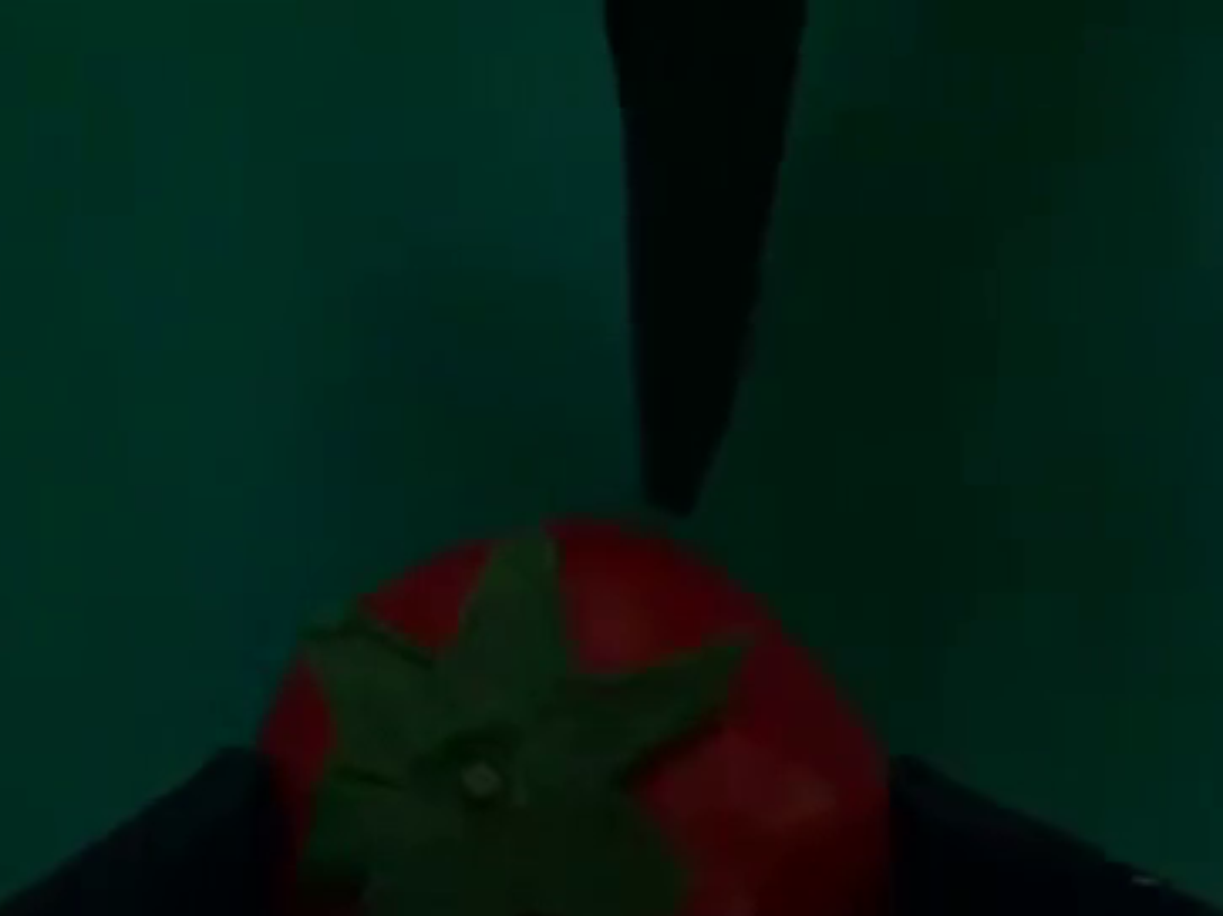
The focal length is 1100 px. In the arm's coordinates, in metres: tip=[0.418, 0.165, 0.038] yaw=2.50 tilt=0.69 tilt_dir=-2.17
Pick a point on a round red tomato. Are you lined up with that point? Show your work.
Round red tomato: pixel (581, 762)
Spot straight below the gripper: (570, 797)
Gap right in the picture: about 0.000 m
Gap up in the picture: about 0.000 m
Picture right, in the arm's axes = (cos(yaw), sin(yaw)) = (cos(2.50), sin(2.50)) = (-0.801, 0.598)
Picture up, in the arm's axes = (-sin(yaw), cos(yaw)) = (-0.598, -0.801)
Move = gap right * picture right + gap up * picture up = 0.000 * (-0.801, 0.598) + 0.000 * (-0.598, -0.801) = (0.000, 0.000) m
Goal = tip + move = (0.418, 0.165) + (0.000, 0.000) = (0.418, 0.165) m
Distance to move = sqrt(0.000^2 + 0.000^2) = 0.000 m
Lined up (within 0.02 m)? 0.000 < 0.02, so yes
